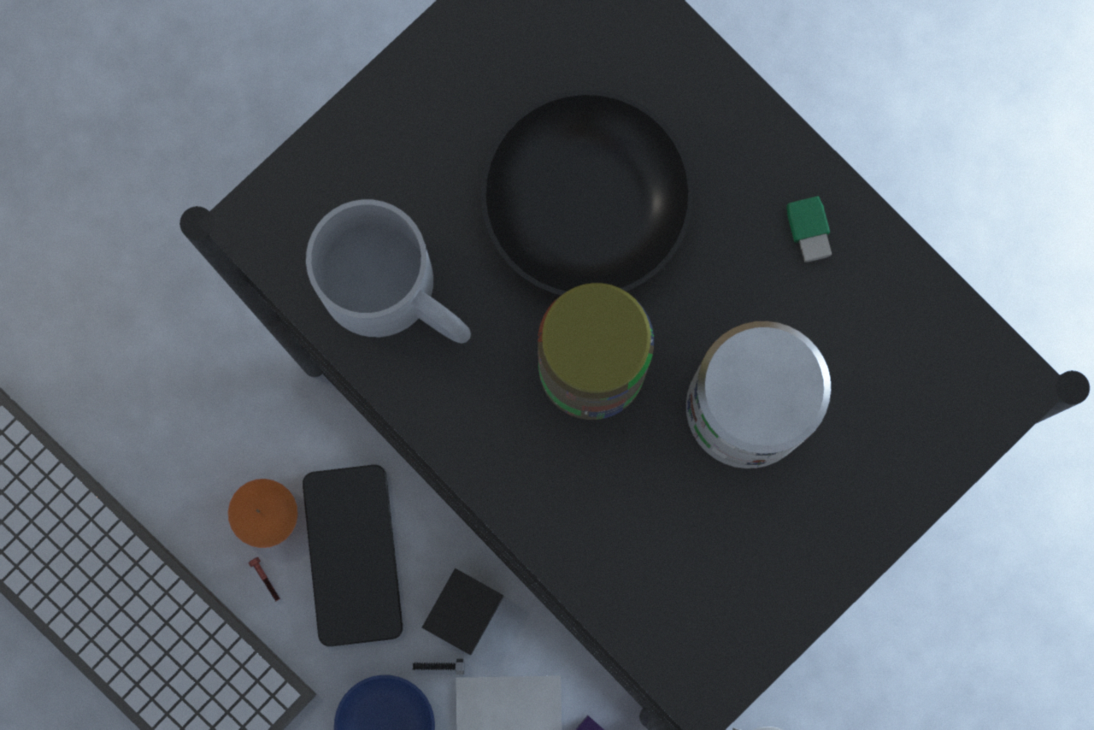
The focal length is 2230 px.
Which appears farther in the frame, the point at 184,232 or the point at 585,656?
the point at 585,656

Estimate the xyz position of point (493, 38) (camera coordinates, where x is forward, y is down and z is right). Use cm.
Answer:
(137.4, -20.1, -3.3)

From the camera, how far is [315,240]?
1.282 m

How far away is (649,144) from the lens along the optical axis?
4.428 ft

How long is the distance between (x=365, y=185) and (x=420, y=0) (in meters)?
0.759

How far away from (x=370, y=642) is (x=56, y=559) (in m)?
0.291

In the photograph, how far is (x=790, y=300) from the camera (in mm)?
1353

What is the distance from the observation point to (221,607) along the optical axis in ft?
6.563

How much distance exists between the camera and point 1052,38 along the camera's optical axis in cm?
208.0

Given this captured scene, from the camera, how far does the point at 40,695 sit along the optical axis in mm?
2004

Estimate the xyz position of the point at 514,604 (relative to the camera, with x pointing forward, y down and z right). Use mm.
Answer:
(2014, 216, -30)

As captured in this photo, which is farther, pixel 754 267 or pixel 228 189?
pixel 228 189

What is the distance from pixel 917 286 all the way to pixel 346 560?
804mm

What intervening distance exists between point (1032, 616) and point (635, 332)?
0.923 metres

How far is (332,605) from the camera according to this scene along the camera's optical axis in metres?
2.006

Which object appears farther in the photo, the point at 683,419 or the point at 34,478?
the point at 34,478

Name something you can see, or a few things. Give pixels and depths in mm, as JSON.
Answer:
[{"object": "bolt", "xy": [263, 577], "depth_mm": 2010}, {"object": "block", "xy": [462, 611], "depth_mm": 1977}]

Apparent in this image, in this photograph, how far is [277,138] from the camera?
2.069 m
